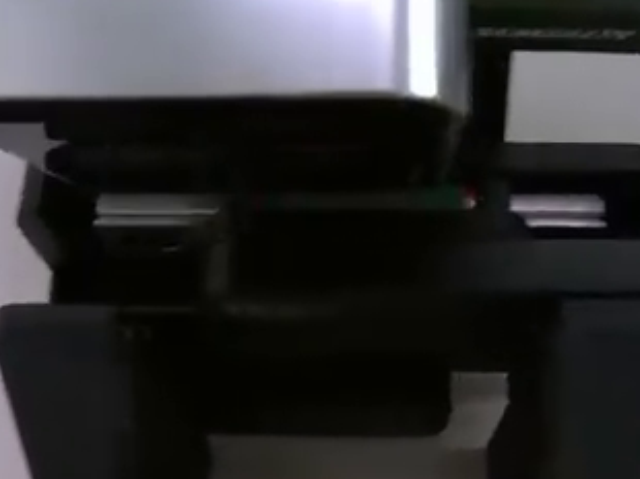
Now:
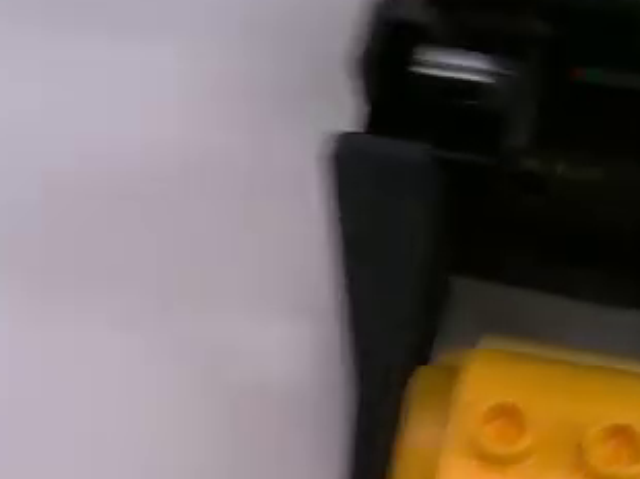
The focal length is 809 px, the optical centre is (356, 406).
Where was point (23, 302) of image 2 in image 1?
out of view
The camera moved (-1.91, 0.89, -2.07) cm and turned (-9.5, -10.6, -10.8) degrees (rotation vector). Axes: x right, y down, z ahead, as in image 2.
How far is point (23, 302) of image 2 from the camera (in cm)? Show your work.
Same point in image 1: out of view, so can't triangulate
Depth ≈ 20.5 cm
